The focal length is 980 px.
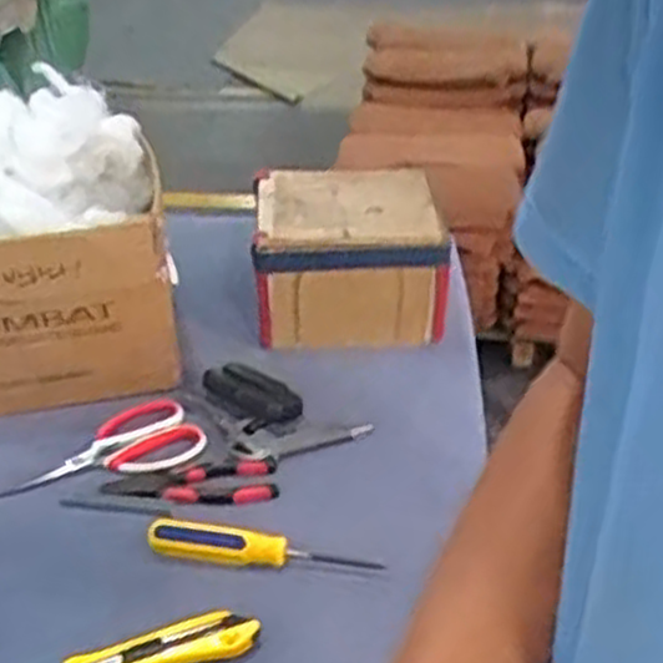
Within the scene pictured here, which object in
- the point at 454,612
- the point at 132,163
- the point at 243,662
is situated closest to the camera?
the point at 454,612

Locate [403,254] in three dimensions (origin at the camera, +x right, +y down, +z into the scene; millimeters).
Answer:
(76, -81, 1046)

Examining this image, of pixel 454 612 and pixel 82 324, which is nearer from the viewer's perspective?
pixel 454 612

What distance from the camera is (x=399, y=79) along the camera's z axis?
2594mm

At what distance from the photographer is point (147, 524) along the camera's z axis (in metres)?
0.845

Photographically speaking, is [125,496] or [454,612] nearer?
[454,612]

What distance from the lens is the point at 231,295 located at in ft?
3.916

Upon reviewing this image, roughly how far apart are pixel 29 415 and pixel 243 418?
218 millimetres

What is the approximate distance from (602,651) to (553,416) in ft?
0.392

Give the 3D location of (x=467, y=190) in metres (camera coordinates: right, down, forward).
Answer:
(0.304, -0.314, 2.193)

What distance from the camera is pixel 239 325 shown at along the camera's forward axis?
1.186 meters

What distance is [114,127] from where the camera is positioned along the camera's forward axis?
101.0 centimetres

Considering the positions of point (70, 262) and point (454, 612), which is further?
point (70, 262)

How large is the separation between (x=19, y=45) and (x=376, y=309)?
1.850 meters

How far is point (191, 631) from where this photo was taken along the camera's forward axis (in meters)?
0.729

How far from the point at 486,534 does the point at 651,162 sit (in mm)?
170

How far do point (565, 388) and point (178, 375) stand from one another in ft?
2.212

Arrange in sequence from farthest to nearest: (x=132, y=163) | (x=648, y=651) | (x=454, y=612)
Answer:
(x=132, y=163) > (x=454, y=612) > (x=648, y=651)

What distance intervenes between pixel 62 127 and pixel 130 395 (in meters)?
0.277

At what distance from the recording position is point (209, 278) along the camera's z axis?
47.26 inches

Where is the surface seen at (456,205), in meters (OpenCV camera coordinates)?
(0.274, -0.276, 2.157)

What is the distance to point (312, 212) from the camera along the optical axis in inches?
42.67

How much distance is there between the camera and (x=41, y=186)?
97.6 cm
